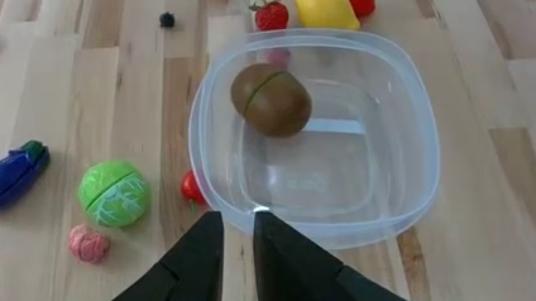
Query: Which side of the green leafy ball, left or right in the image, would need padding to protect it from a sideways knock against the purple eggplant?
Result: Left.
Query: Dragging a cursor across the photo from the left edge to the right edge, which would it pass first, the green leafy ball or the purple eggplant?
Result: The purple eggplant.
